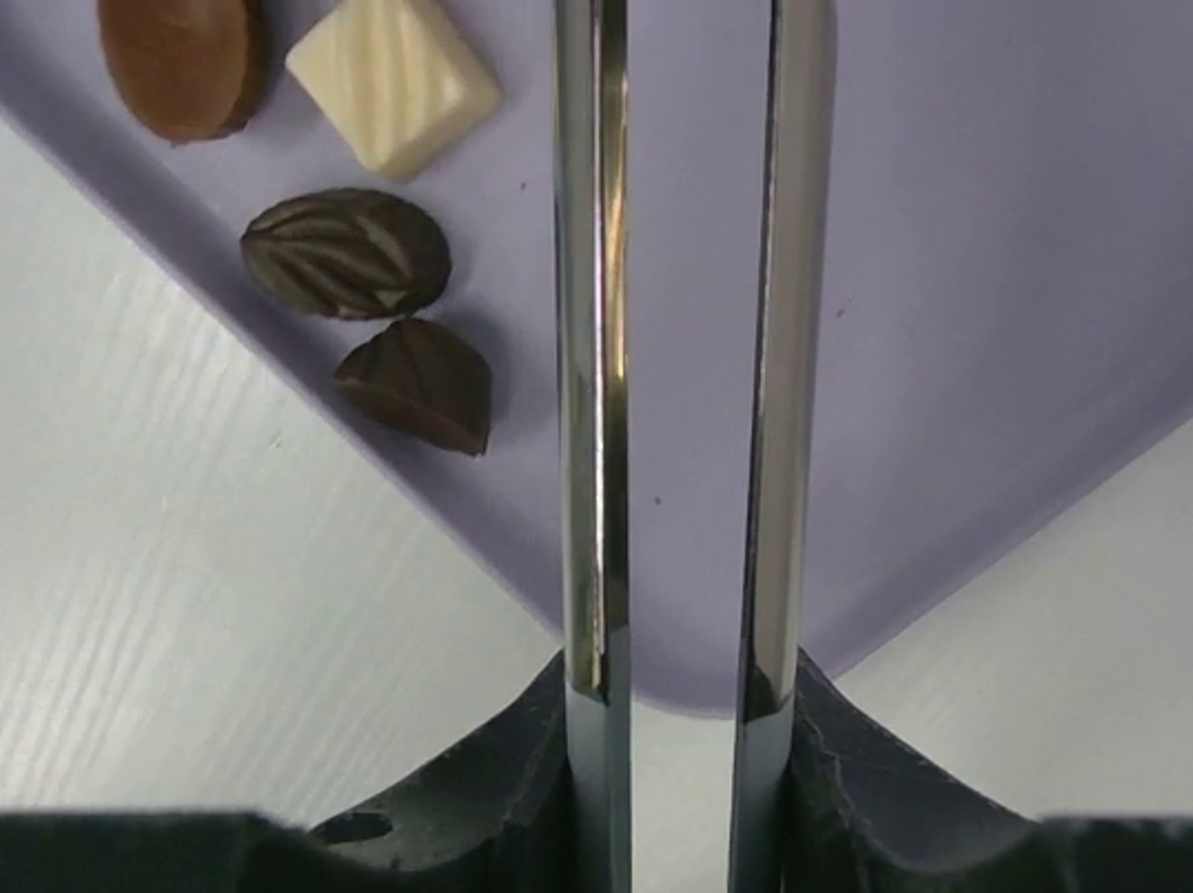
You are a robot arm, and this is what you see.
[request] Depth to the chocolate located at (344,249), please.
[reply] About 16.9 cm from the camera.
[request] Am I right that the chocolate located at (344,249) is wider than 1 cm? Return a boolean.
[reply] True
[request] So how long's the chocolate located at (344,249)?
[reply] around 3.6 cm
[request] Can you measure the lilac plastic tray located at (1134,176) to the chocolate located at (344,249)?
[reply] Around 14.0 cm, point to point.
